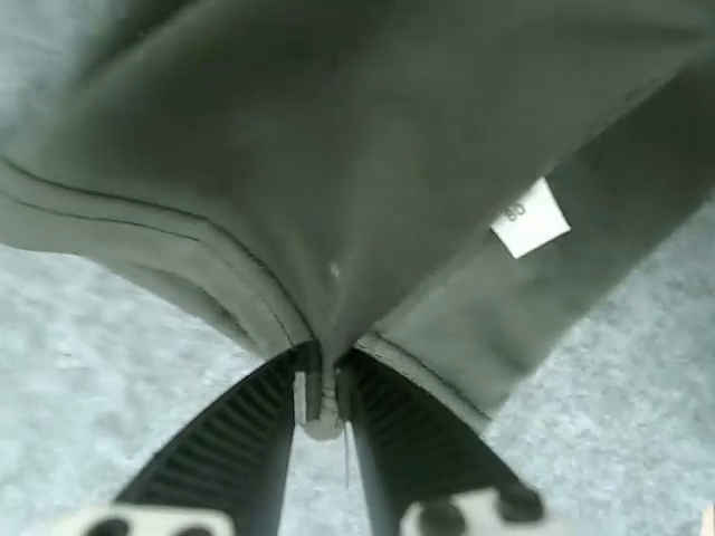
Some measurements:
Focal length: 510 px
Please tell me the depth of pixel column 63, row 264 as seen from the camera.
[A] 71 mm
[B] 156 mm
[B]
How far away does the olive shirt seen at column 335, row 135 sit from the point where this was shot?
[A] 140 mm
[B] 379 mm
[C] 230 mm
[A]
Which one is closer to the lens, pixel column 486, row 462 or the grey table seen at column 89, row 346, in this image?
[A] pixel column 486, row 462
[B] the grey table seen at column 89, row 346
[A]
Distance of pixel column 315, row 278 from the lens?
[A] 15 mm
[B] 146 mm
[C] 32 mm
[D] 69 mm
[B]
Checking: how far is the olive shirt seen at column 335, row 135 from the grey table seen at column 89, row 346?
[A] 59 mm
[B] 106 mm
[B]
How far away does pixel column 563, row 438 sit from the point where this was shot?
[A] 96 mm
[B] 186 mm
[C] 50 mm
[B]
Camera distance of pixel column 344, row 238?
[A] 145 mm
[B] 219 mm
[A]
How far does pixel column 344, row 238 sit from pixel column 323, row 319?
24 mm
